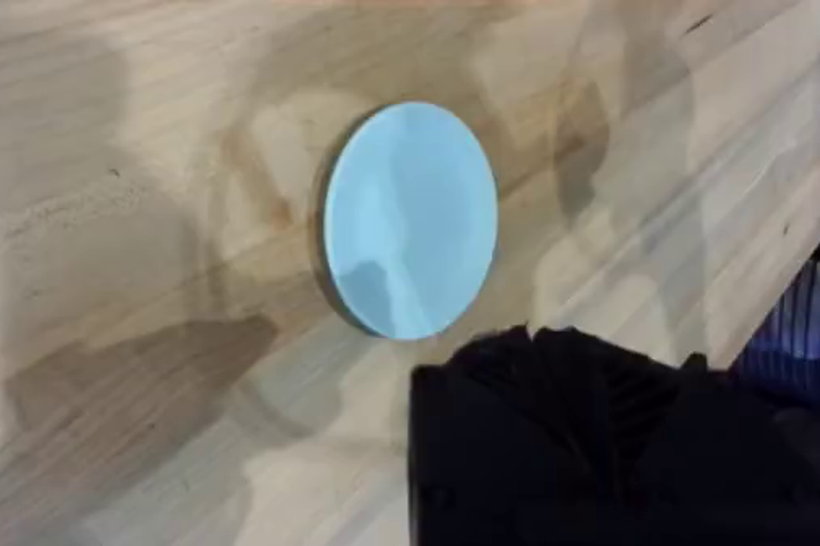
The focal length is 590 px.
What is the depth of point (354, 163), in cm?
26.6
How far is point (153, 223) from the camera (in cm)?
21.7
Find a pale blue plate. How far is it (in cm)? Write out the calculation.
Pixel: (410, 200)
Endpoints: (401, 339), (420, 102)
Span in pixels = sqrt((420 - 401)^2 + (339 - 102)^2) = 238 px
Physical span: about 11.6 cm
Distance from the camera = focal length * physical span / span in pixels = 590 * 11.6 / 238 = 28.8 cm
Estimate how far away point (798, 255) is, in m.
0.73
